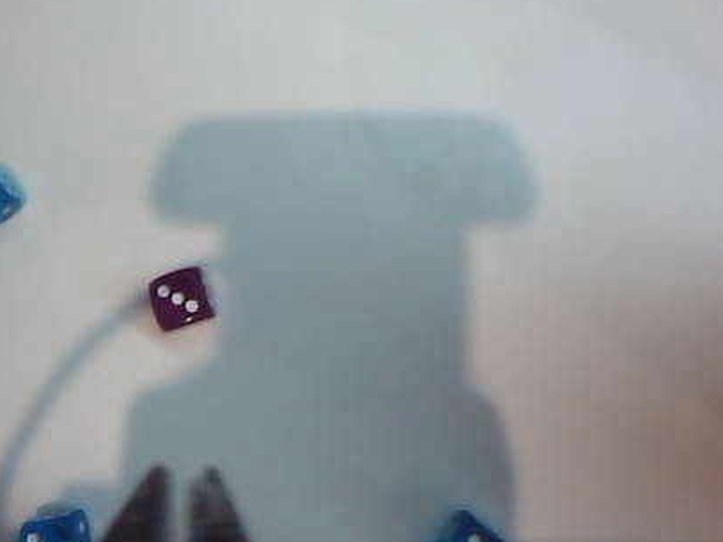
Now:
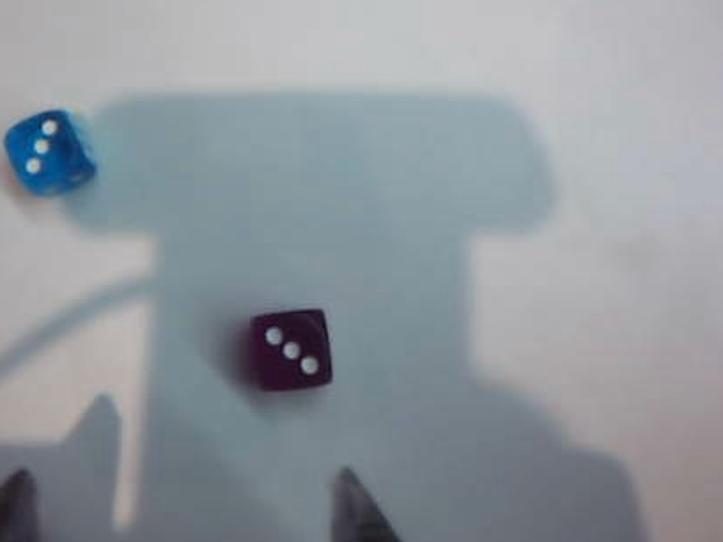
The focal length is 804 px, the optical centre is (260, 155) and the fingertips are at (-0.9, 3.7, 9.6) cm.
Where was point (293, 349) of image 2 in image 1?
[178, 297]
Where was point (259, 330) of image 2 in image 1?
[154, 289]
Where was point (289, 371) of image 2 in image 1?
[177, 313]
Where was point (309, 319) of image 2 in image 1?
[188, 275]
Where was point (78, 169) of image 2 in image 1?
[6, 203]
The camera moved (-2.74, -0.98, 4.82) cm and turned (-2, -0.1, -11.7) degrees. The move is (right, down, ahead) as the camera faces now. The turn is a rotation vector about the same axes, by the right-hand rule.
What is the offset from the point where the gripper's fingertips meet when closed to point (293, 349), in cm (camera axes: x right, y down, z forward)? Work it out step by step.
In image 1: (178, 297)
Lens distortion: small
With the camera's turn undone = (178, 297) rotated by (2, 0.1, 11.7) degrees = (156, 249)
Parallax in x = 156 - 293 = -137 px
Pixels from centre = 156 - 260 = -104 px
Depth = (focal length * move right - pixels from centre * move ahead) / parallax = (804 * (-2.74) - (-104) * 4.82) / (-137) = (-2202.96 - (-501.28)) / (-137) = -1701.68 / (-137) = 12.4 cm
Right of the camera = (x - centre x) * depth / focal length = (293 - 260) * 12.4 / 804 = 0.5 cm
Down from the camera = (y - centre y) * depth / focal length = (349 - 155) * 12.4 / 804 = 3.0 cm
From the fingertips = (right, down, depth) - fingertips = (0.5, 3.0, 12.4) - (-0.9, 3.7, 9.6) = (1.4, -0.7, 2.8) cm
Would closing now pinch that exact spot? no
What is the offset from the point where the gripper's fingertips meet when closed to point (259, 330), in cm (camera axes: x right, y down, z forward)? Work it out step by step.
In image 1: (154, 289)
Lens distortion: small
With the camera's turn undone = (154, 289) rotated by (2, 0.1, 11.7) degrees = (134, 237)
Parallax in x = 134 - 259 = -125 px
Pixels from centre = 134 - 260 = -126 px
Depth = (focal length * move right - pixels from centre * move ahead) / parallax = (804 * (-2.74) - (-126) * 4.82) / (-125) = (-2202.96 - (-607.32)) / (-125) = -1595.64 / (-125) = 12.8 cm
Right of the camera = (x - centre x) * depth / focal length = (259 - 260) * 12.8 / 804 = 0.0 cm
Down from the camera = (y - centre y) * depth / focal length = (330 - 155) * 12.8 / 804 = 2.8 cm
From the fingertips = (right, down, depth) - fingertips = (0.0, 2.8, 12.8) - (-0.9, 3.7, 9.6) = (0.9, -0.9, 3.2) cm
Would closing now pinch that exact spot? no
